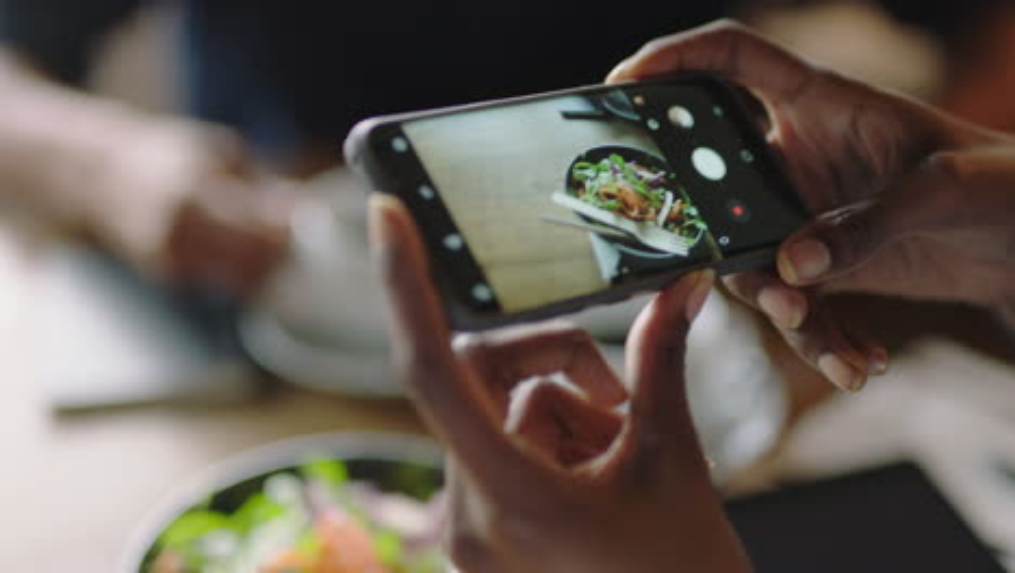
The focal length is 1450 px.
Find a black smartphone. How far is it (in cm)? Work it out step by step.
Pixel: (580, 192)
Edge pixels: (371, 187), (788, 183)
Size in pixels = sqrt((788 - 371)**2 + (187 - 183)**2) = 417 px
Actual size ~ 14.3 cm
Distance from the camera = focal length * actual size / size in pixels = 1450 * 14.3 / 417 = 49.7 cm
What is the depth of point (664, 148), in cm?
52.7
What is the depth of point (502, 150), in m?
0.49
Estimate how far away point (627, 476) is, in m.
0.46
